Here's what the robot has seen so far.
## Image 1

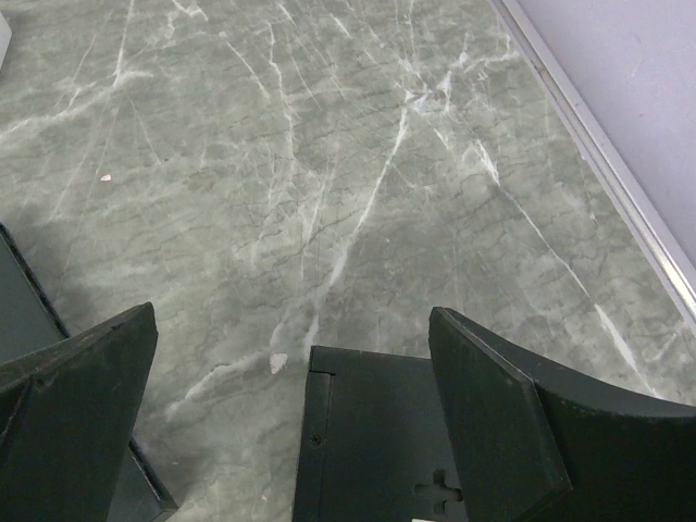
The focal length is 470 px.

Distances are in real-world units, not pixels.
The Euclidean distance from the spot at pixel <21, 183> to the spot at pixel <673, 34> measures 368 millimeters.
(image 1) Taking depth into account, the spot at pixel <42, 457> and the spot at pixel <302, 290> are 147 millimeters apart.
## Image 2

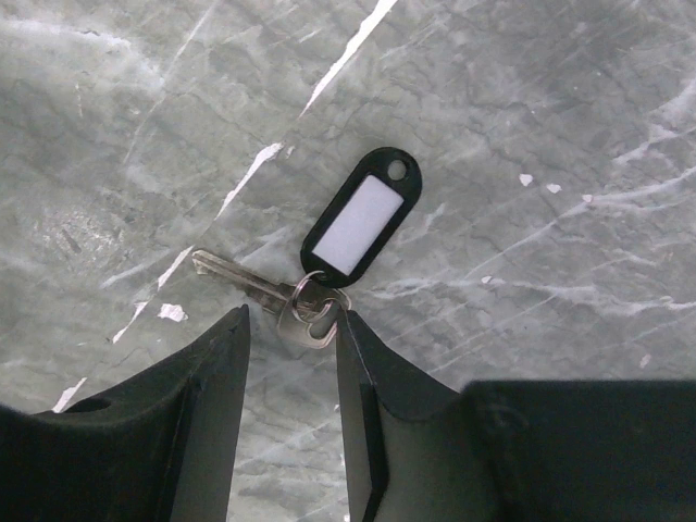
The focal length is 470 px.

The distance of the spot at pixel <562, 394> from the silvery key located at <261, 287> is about 123 millimeters.
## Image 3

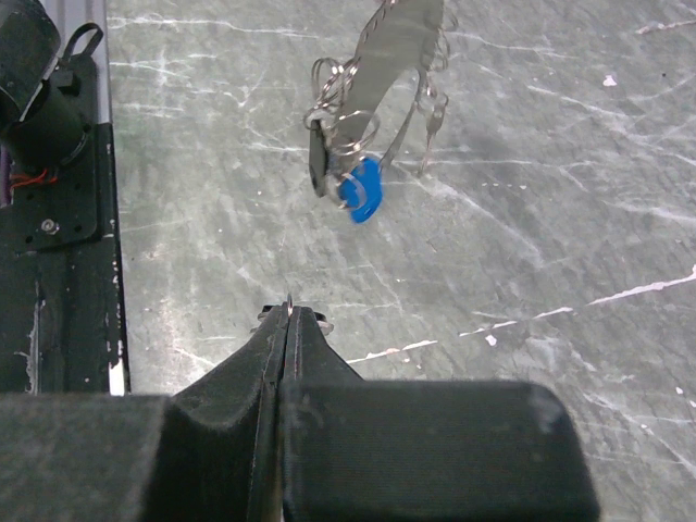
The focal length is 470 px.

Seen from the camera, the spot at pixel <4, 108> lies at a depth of 291 millimeters.
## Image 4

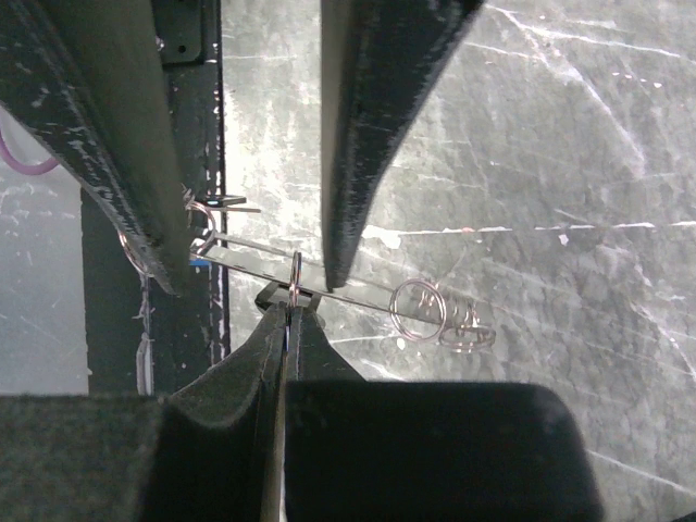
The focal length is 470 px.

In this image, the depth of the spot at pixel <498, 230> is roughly 361 millimeters.
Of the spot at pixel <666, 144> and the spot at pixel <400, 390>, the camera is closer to the spot at pixel <400, 390>.
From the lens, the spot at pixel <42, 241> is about 370 millimeters away.
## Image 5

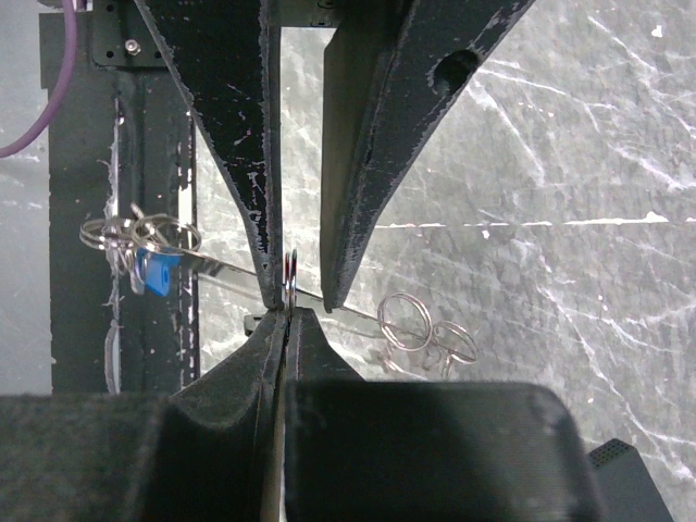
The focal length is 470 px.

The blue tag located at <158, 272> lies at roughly 385 millimeters from the camera.
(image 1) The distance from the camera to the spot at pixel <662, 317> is 239 millimeters.
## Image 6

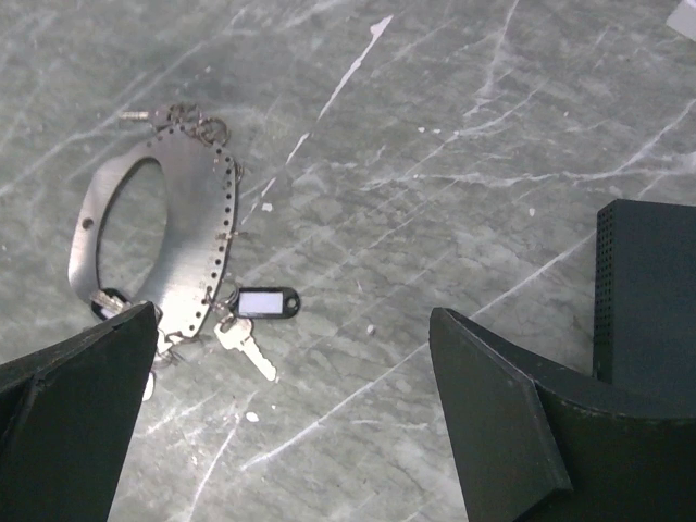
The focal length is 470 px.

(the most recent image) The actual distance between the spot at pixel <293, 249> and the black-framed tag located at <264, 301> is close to 41 millimeters.
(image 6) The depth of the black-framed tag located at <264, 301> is 314 millimeters.
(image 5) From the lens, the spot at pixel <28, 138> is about 318 millimeters away.
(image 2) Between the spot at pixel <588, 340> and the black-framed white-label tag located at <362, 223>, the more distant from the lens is the spot at pixel <588, 340>.
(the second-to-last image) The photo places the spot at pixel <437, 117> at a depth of 91 millimeters.
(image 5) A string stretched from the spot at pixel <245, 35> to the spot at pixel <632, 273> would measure 473 millimeters.
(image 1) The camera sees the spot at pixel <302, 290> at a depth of 223 millimeters.
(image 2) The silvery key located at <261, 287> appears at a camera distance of 150 millimeters.
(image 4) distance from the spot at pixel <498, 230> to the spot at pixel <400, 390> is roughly 346 millimeters
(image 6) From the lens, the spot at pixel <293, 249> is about 324 millimeters away.
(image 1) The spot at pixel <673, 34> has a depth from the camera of 279 millimeters.
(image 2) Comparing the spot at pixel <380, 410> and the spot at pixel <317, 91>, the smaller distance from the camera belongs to the spot at pixel <380, 410>.
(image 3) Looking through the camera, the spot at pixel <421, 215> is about 374 millimeters away.
